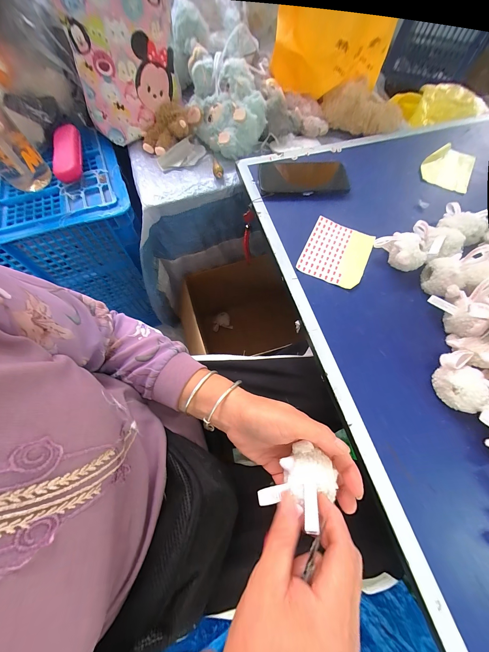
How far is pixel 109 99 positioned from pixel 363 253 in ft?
1.79

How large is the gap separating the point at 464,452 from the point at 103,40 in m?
0.78

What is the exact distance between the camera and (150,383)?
0.989ft

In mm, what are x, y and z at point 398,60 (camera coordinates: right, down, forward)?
(655, -1126, 1013)

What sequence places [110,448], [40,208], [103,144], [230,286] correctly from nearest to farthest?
[110,448]
[40,208]
[103,144]
[230,286]

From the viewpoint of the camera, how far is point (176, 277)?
69.4 centimetres

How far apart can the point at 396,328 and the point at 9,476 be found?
0.42m

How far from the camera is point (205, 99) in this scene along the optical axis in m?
0.54

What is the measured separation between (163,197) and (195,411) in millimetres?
415

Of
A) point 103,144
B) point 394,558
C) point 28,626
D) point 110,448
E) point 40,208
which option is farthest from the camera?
point 103,144

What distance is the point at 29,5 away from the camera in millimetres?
393

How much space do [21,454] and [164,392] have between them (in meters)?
0.15

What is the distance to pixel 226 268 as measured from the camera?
0.70m

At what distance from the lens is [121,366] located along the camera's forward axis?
30.4 cm

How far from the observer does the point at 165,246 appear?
56.8 centimetres

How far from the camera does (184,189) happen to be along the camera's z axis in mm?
482

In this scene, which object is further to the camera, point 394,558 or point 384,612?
point 384,612

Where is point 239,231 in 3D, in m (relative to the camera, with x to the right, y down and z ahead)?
(-0.013, -0.233, 0.588)

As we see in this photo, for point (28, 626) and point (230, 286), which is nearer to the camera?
point (28, 626)

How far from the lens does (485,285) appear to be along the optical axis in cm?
30.2

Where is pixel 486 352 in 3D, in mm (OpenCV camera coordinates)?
(282, 31, 278)

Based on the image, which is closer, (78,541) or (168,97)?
(78,541)

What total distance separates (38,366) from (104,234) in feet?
1.33
